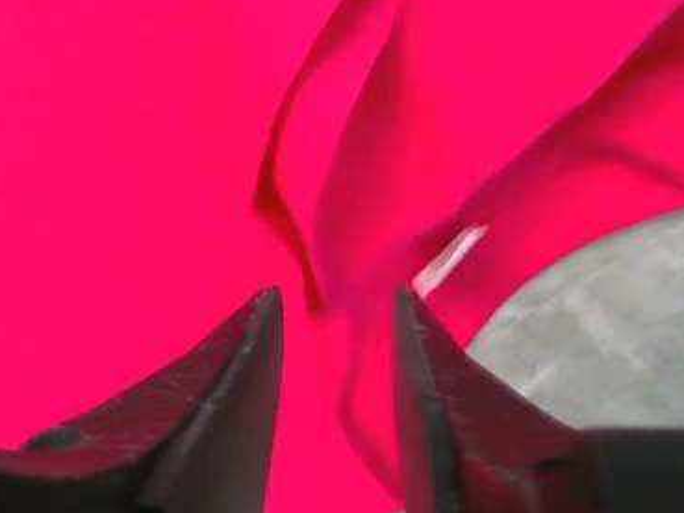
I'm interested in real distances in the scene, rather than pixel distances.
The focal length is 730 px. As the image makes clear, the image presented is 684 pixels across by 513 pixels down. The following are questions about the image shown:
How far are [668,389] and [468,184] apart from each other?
10.5 cm

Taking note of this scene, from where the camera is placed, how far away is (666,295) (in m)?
0.262

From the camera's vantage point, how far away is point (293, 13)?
0.831 feet

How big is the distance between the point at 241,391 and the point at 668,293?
209 millimetres

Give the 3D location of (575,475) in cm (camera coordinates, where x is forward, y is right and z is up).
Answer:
(3.4, 1.1, -1.0)

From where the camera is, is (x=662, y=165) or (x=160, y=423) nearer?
(x=160, y=423)

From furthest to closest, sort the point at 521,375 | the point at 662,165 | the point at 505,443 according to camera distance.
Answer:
the point at 521,375 > the point at 662,165 > the point at 505,443

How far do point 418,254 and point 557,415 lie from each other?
78 millimetres

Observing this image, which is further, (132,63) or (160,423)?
(132,63)

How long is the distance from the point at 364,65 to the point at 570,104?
0.236 ft

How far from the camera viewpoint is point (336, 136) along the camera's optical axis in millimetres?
254

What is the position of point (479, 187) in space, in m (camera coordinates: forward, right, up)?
(0.255, 0.048, 0.024)

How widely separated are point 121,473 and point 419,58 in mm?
217

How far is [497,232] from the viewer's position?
257 mm

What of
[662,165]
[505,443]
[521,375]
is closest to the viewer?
[505,443]

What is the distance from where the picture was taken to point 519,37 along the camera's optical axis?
0.246 meters

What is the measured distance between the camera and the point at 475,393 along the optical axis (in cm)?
9.3

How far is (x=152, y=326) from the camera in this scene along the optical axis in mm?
263

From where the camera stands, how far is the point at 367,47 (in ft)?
0.830

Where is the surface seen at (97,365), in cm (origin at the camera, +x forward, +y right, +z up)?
(26.4, -8.7, -3.9)

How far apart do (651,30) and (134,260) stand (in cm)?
19.2

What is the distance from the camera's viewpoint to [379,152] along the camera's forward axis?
0.835 feet

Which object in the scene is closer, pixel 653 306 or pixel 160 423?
pixel 160 423
